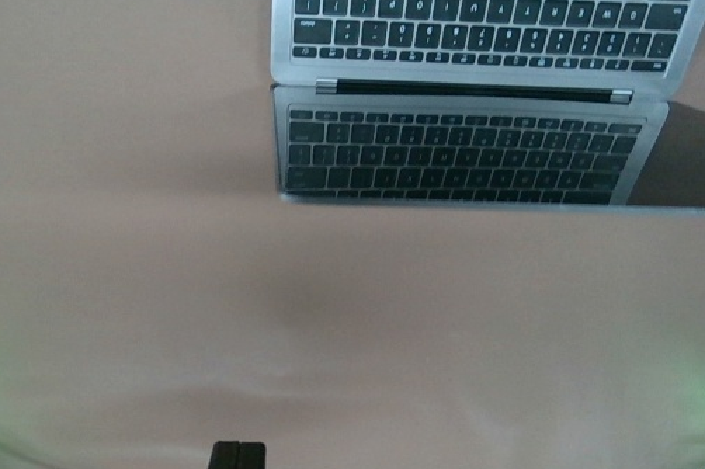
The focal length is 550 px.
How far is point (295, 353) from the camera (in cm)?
50.1
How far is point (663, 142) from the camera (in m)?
0.365
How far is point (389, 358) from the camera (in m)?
0.508
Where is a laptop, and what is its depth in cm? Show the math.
Location: (459, 66)
Endpoints: (271, 66), (687, 66)
Apparent span = 687 - 271 = 416 px
Physical span: about 29.9 cm
Depth = focal length * physical span / apparent span = 550 * 29.9 / 416 = 39.5 cm
